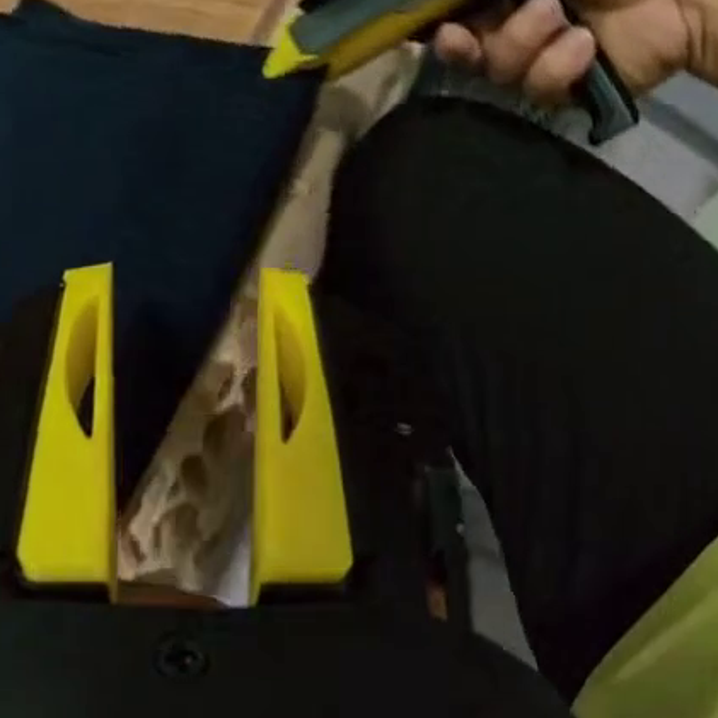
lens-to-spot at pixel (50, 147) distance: 24 cm
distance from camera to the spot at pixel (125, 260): 24 cm
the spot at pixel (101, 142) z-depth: 25 cm
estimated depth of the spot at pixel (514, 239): 29 cm
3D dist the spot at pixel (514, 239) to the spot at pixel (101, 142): 26 cm
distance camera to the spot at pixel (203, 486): 28 cm
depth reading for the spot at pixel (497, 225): 29 cm
